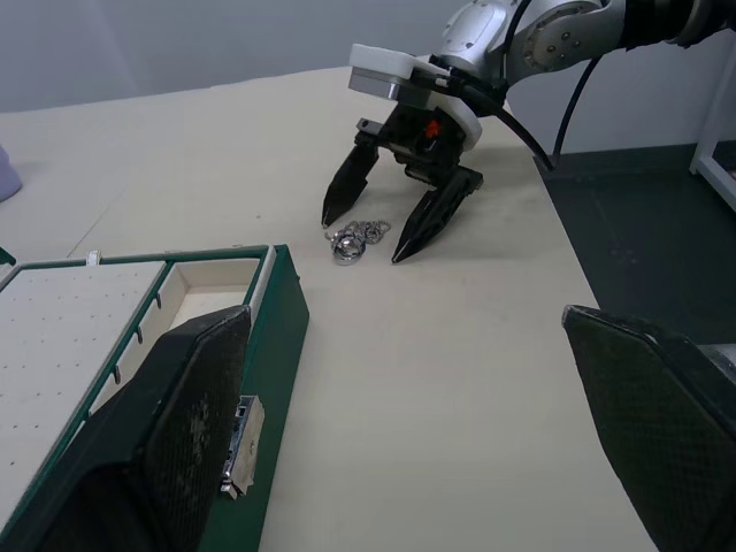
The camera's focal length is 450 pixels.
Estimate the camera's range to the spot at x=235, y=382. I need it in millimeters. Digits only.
90
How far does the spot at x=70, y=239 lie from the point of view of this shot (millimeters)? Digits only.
392
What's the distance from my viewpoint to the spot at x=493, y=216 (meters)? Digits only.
0.328
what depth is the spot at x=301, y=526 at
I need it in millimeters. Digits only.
190
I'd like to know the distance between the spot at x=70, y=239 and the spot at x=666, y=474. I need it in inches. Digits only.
17.6
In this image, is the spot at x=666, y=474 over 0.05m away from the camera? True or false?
true
